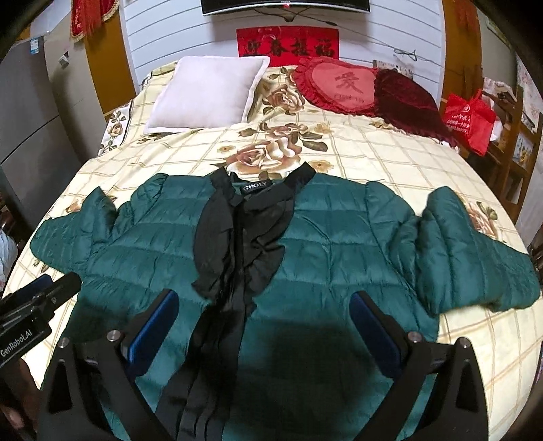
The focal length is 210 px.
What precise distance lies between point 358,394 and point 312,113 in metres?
0.87

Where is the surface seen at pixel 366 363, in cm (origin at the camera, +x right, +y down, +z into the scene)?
(9.0, 11.4, 13.5)

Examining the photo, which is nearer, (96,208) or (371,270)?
(371,270)

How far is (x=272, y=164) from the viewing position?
1.301 feet

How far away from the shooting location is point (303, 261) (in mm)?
219

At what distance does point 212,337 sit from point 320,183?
0.24 metres

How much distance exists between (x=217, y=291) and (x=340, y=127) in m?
0.56

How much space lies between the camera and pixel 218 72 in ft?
1.89

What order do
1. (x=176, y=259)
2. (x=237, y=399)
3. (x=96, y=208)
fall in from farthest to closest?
(x=96, y=208) → (x=176, y=259) → (x=237, y=399)

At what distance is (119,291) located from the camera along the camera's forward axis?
0.20 m

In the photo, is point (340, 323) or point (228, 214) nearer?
point (340, 323)

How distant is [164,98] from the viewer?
0.59 m

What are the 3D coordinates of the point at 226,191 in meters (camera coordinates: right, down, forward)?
(-0.052, -0.059, 0.296)

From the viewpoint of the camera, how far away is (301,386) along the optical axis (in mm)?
130

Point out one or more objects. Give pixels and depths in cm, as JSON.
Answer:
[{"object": "green jacket", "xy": [339, 237], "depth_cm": 23.2}]

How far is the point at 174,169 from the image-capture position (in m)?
0.43

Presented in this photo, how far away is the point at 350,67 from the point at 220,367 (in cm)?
109.5

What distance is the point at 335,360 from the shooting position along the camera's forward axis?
0.469 feet
